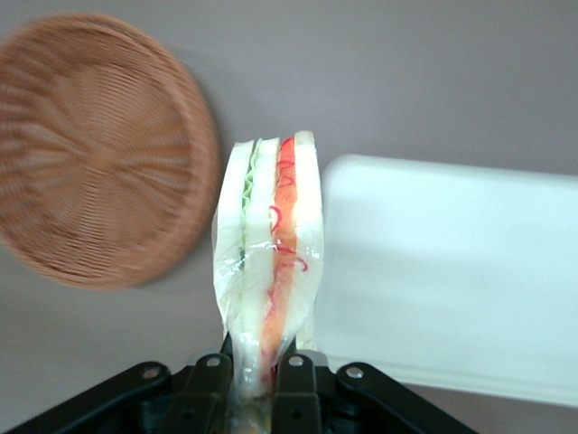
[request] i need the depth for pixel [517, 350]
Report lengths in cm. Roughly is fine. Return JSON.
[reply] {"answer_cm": 42}
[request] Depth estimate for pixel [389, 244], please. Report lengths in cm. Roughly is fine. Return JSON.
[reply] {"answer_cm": 41}
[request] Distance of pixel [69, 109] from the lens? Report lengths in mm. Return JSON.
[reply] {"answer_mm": 415}
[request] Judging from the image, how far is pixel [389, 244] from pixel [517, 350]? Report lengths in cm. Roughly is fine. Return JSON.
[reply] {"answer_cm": 20}
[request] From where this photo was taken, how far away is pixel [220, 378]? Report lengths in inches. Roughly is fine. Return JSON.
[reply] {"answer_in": 4}
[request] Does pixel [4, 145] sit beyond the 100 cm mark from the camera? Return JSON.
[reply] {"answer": false}
